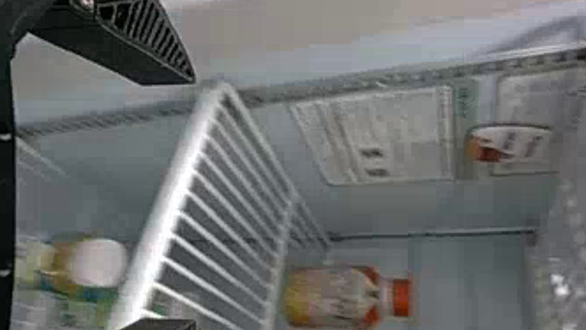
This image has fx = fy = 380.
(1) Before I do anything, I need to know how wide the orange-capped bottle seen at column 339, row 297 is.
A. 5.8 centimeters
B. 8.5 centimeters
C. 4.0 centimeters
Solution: A.
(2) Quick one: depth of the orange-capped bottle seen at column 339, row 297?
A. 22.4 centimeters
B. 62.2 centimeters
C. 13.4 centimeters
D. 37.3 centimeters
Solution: D.
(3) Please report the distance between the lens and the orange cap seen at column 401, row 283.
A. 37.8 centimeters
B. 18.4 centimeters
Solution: A.
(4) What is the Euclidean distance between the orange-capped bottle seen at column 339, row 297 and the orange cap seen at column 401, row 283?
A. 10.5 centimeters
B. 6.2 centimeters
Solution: B.
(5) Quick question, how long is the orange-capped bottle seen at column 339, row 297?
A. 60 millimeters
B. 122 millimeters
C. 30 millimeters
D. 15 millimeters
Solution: B.
